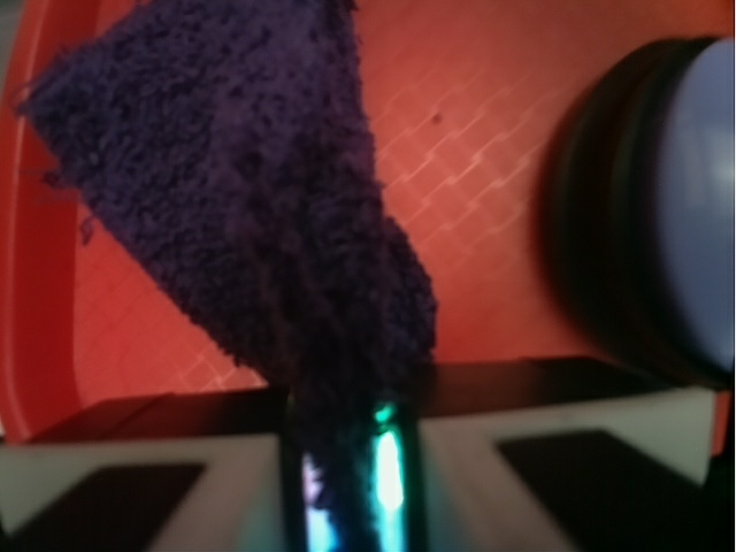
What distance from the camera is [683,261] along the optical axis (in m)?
0.065

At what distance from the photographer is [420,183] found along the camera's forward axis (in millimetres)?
100

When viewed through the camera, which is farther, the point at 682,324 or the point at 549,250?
the point at 549,250

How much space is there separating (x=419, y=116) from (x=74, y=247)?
0.103 metres

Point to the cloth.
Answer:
[243,196]

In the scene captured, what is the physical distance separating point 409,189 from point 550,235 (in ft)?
0.126

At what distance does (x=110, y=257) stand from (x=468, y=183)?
10.1 centimetres

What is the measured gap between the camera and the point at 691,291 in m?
0.066

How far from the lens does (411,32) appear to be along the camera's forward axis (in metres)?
0.098

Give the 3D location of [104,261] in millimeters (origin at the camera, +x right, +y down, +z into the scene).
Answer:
(-70, -6, 105)

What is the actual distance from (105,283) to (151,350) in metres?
0.023

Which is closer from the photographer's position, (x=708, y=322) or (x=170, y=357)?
(x=708, y=322)

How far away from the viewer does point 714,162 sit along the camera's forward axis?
2.47 inches

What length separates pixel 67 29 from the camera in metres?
0.092

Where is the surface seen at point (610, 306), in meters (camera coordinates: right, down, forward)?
(0.059, 0.006, 0.083)

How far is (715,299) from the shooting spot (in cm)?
6.5

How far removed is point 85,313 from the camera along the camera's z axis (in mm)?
106
